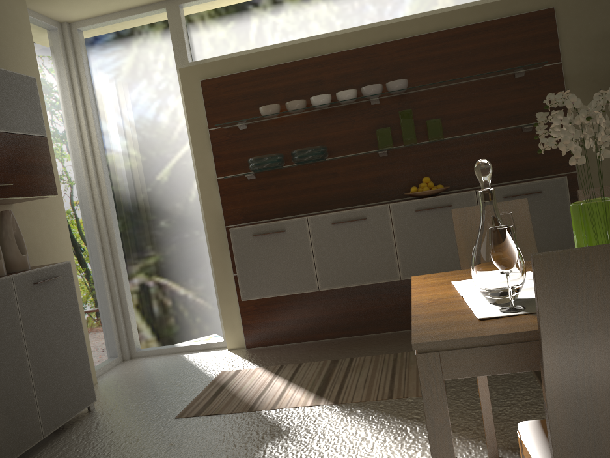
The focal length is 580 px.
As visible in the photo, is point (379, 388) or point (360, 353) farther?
point (360, 353)

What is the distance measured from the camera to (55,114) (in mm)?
4752

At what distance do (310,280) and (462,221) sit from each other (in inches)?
70.4

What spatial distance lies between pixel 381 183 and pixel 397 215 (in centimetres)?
43

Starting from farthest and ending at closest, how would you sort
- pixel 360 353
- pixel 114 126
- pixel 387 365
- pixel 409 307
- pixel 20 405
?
1. pixel 114 126
2. pixel 409 307
3. pixel 360 353
4. pixel 387 365
5. pixel 20 405

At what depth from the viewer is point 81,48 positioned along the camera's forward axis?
505cm

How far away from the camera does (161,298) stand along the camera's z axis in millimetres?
5128

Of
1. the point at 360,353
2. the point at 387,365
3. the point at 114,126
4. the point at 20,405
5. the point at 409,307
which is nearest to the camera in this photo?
the point at 20,405

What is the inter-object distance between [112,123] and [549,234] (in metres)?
3.67

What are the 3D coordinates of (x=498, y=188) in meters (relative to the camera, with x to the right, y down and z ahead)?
(1.36, -0.28, 4.05)

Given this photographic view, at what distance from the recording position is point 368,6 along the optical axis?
4.58 metres

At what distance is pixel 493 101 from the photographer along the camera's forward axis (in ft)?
14.2

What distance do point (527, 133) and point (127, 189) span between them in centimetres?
334

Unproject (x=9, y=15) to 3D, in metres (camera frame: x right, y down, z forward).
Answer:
(-2.13, -1.54, 4.18)

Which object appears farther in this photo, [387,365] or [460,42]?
[460,42]

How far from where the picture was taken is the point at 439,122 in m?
4.22

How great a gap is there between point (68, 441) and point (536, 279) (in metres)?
3.15

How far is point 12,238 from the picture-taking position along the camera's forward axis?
11.7 ft

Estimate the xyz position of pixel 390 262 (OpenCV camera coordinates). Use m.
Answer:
(0.63, 0.24, 4.23)

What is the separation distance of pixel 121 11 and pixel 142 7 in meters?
0.20

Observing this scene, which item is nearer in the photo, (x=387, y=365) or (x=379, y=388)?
(x=379, y=388)

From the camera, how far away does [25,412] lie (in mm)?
3255

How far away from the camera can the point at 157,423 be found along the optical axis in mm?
3460
